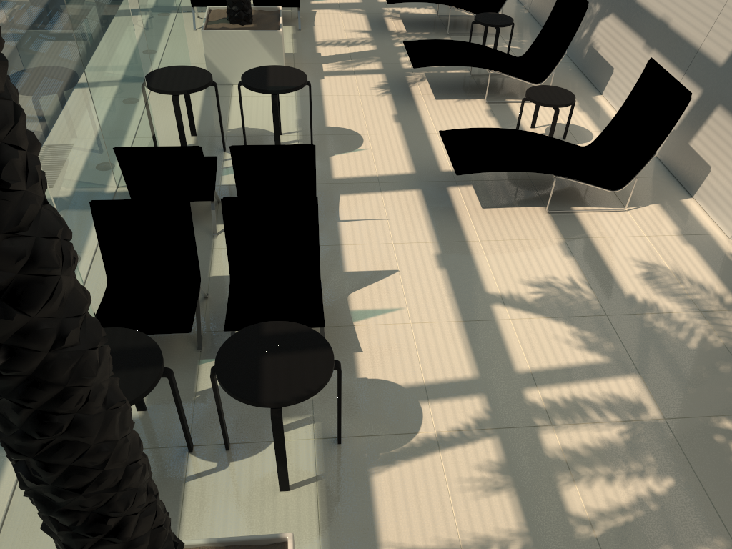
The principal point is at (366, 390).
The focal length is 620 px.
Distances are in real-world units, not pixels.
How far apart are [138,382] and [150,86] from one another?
13.6ft

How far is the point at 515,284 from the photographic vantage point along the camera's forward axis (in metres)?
5.41

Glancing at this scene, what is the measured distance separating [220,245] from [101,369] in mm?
4753

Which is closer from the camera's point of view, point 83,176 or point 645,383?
point 645,383

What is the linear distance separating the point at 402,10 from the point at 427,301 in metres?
7.88

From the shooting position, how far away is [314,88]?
8191 mm

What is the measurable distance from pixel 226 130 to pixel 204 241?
7.57 feet

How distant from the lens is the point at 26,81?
169 inches

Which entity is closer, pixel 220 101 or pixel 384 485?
pixel 384 485

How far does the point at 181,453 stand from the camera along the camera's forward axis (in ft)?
13.3

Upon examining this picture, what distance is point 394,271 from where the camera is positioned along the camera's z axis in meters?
5.49

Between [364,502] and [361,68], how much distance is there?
7.17m

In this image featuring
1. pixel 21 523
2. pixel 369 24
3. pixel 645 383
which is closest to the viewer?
pixel 21 523

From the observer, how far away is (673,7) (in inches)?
281

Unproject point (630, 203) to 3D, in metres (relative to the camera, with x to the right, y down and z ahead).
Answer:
(2.72, -1.93, 6.43)

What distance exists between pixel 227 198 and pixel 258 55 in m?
4.46

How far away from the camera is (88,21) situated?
523cm

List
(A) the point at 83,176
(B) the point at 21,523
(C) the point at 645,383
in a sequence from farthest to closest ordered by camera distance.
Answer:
(A) the point at 83,176
(C) the point at 645,383
(B) the point at 21,523

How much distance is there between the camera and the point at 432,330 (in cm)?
496

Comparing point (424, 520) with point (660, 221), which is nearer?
point (424, 520)

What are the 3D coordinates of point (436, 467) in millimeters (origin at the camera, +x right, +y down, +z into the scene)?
(457, 497, 4042)

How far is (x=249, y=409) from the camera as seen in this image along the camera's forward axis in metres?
4.33

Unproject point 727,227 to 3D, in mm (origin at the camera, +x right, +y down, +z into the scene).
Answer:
(3507, -1580, 6049)
